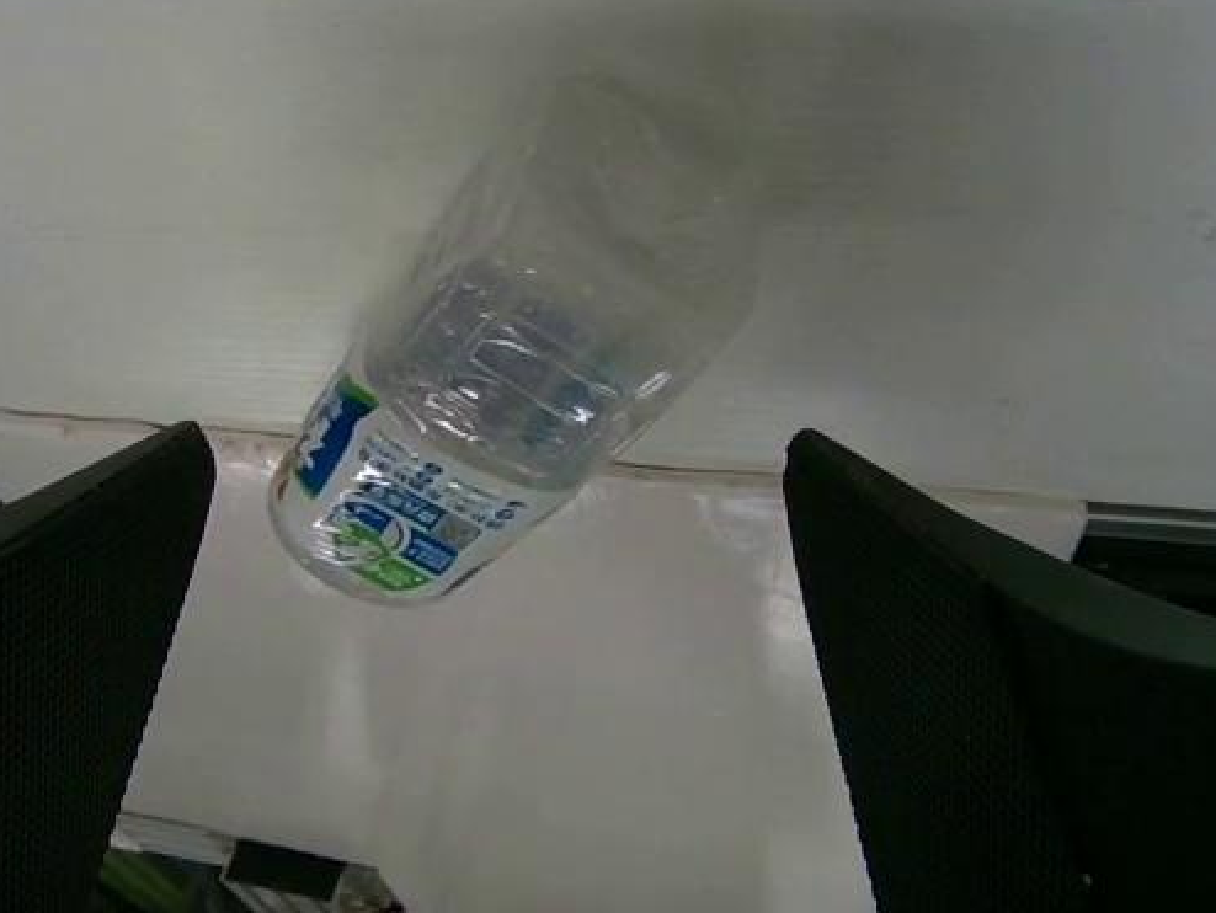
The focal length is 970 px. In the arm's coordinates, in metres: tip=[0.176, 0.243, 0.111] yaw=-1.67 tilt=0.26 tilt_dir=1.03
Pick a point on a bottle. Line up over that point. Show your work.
Bottle: at (582, 274)
Spot straight below the gripper: (575, 219)
Error right in the image: about 0.003 m
Error up in the image: about -0.008 m
Image right, in the arm's axes = (cos(yaw), sin(yaw)) = (cos(-1.67), sin(-1.67)) = (-0.099, -0.995)
Image up, in the arm's axes = (-sin(yaw), cos(yaw)) = (0.995, -0.099)
Move = error right * image right + error up * image up = 0.003 * (-0.099, -0.995) + (-0.008) * (0.995, -0.099) = (-0.008, -0.002) m
Goal = tip + move = (0.176, 0.243) + (-0.008, -0.002) = (0.168, 0.241) m
Distance to move = sqrt((-0.008)^2 + (-0.002)^2) = 0.008 m
Lined up before the move (within 0.02 m)? 0.008 < 0.02, so yes
